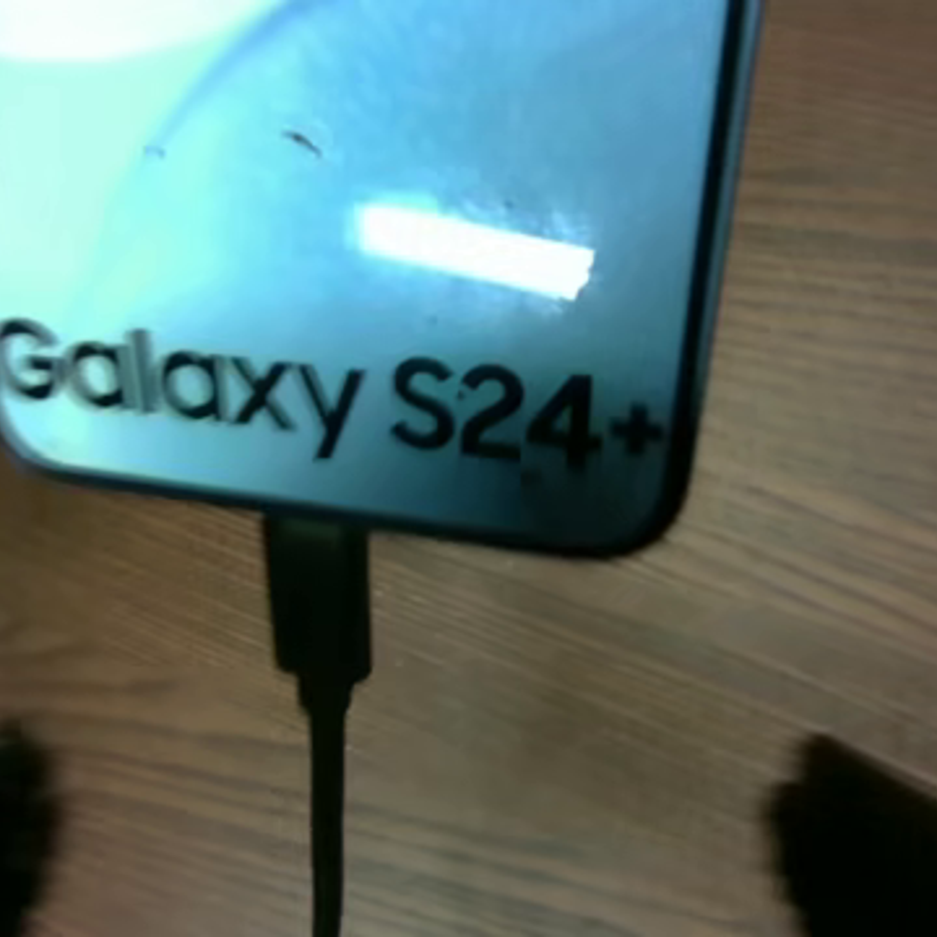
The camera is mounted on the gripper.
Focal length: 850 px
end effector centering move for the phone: Left 1 centimeter, up 6 centimeters.
